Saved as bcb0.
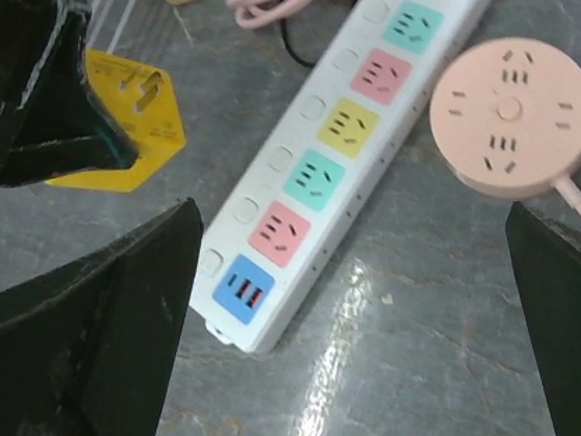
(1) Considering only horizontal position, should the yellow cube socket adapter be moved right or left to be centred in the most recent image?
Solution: Right.
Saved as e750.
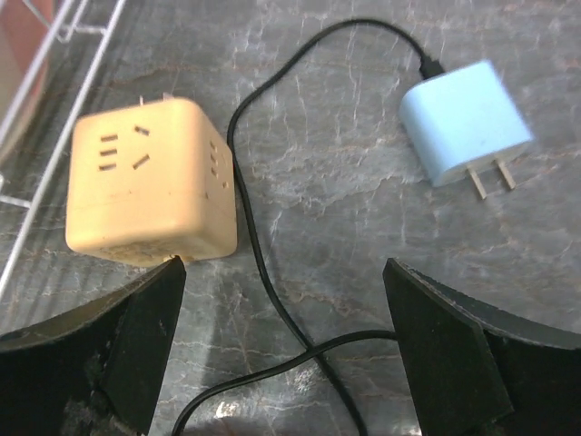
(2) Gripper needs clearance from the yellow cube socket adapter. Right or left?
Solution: Right.
